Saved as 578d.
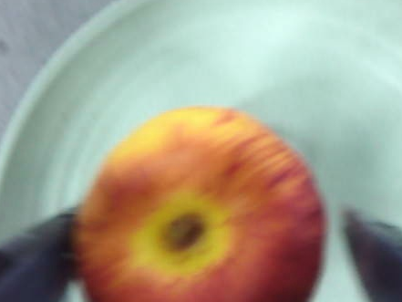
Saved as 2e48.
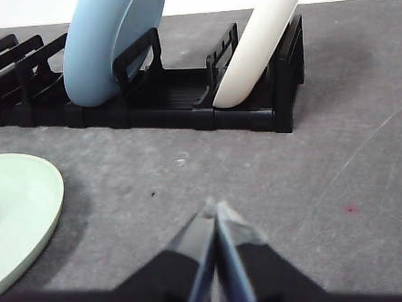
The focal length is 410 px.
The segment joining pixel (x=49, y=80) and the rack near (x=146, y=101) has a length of 13.6 centimetres.
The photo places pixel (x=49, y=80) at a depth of 52.9 centimetres.
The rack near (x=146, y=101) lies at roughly 49.1 centimetres from the camera.
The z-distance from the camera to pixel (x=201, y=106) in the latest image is 41.8 centimetres.
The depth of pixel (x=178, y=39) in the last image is 67.1 centimetres.
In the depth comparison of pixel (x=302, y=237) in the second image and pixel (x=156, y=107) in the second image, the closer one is pixel (x=302, y=237) in the second image.
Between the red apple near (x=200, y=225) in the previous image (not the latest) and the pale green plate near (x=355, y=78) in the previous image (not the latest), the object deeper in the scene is the pale green plate.
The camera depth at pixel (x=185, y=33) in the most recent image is 69.2 centimetres.
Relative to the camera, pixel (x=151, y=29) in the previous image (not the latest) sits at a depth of 18.0 centimetres.
